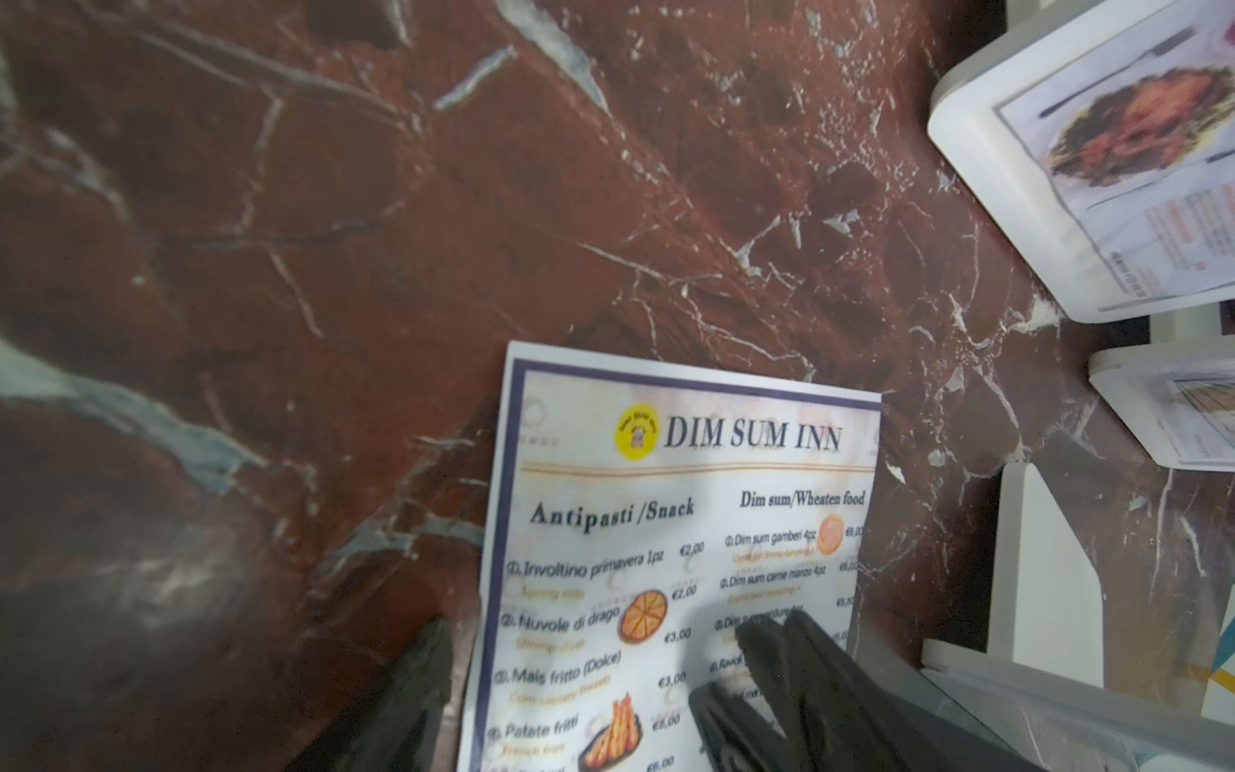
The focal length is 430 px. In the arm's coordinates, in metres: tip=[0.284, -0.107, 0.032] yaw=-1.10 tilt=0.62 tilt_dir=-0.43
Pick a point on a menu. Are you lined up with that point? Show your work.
Menu: pixel (669, 507)
Where the gripper would land if lowered straight down: (584, 590)
Error right in the picture ~ 0.025 m
Error up in the picture ~ 0.015 m
Picture right, in the arm's axes = (cos(yaw), sin(yaw)) = (cos(-1.10), sin(-1.10)) = (0.454, -0.891)
Picture up, in the arm's axes = (-sin(yaw), cos(yaw)) = (0.891, 0.454)
Move = error right * picture right + error up * picture up = 0.025 * (0.454, -0.891) + 0.015 * (0.891, 0.454) = (0.025, -0.015) m
Target = tip + move = (0.284, -0.107) + (0.025, -0.015) = (0.309, -0.122) m
Length of the move = sqrt(0.025**2 + (-0.015)**2) = 0.029 m
Lined up (within 0.02 m)? 0.029 >= 0.02, so no
